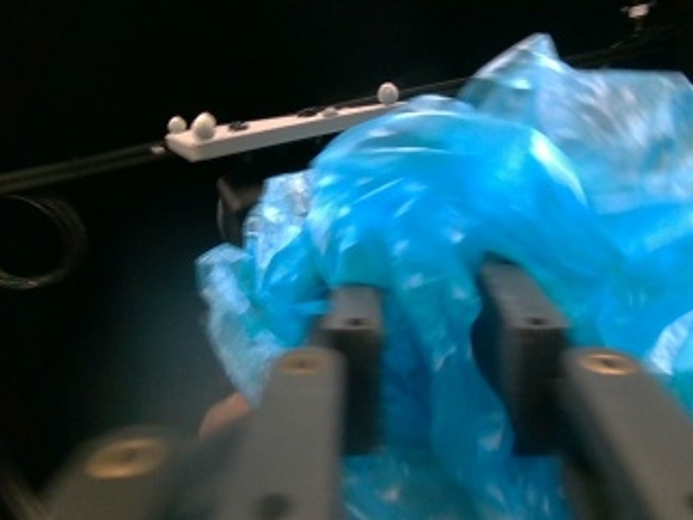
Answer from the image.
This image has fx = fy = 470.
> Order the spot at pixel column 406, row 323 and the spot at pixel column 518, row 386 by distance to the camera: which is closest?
the spot at pixel column 518, row 386
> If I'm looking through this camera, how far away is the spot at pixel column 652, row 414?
5.5 centimeters
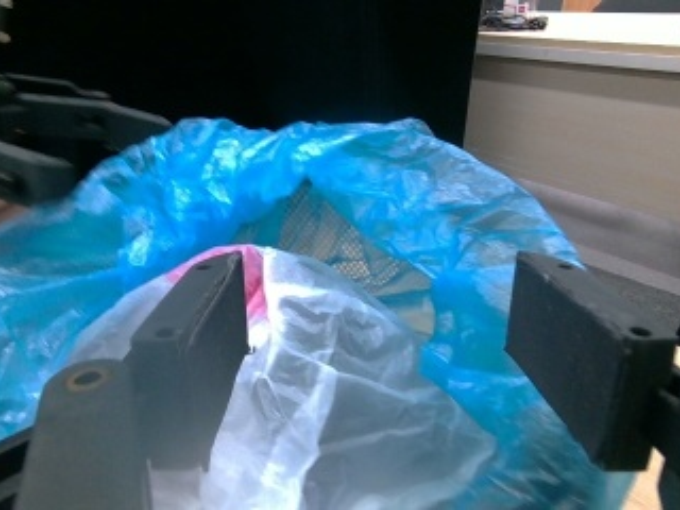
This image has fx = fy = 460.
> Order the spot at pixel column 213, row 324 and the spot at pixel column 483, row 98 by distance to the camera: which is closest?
the spot at pixel column 213, row 324
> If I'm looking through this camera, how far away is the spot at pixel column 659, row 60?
124.7 centimeters
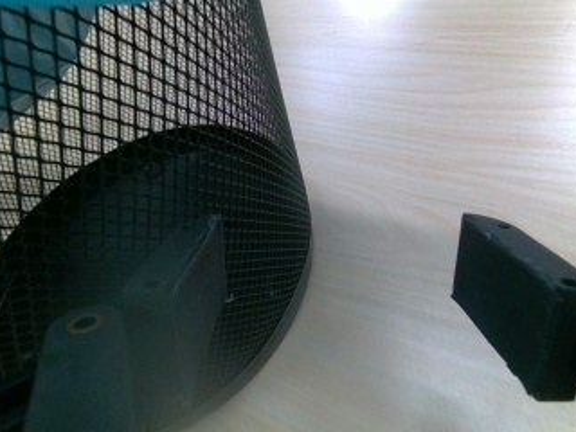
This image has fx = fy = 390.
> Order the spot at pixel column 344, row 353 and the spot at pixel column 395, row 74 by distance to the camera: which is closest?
the spot at pixel column 344, row 353
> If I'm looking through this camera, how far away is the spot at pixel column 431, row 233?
19.7 centimeters
